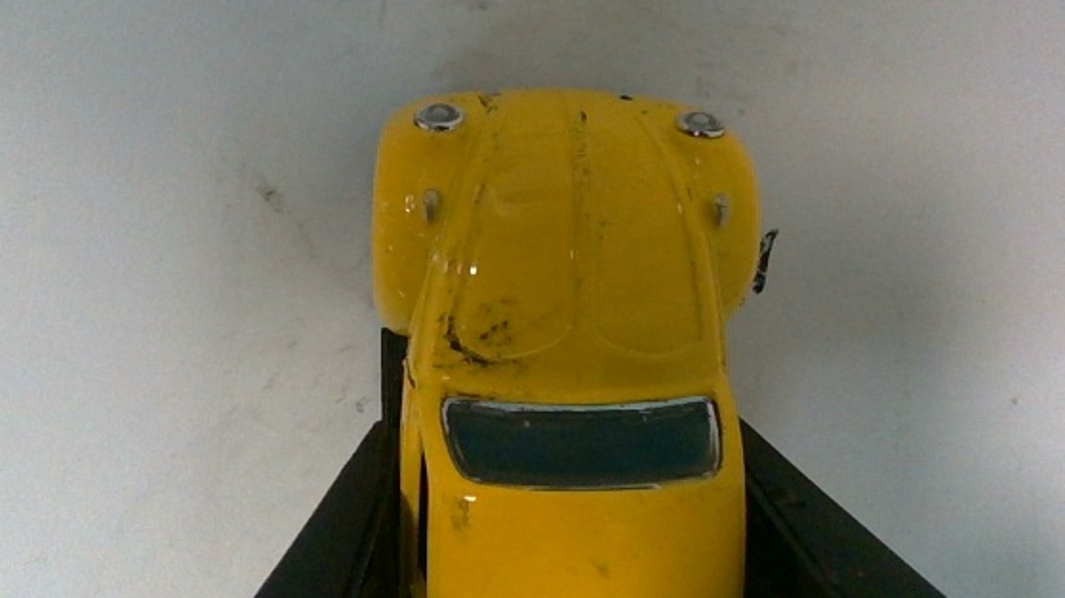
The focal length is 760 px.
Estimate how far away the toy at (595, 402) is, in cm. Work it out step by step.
True size ≈ 3.3 cm
Endpoints: (402, 402), (732, 402)
Size in the image = 732 − 402 = 330 px
Depth = focal length × true size ÷ size in the image = 760 × 3.3 ÷ 330 = 7.6 cm
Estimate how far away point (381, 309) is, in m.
0.09
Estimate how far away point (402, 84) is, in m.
0.10
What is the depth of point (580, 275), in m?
0.08
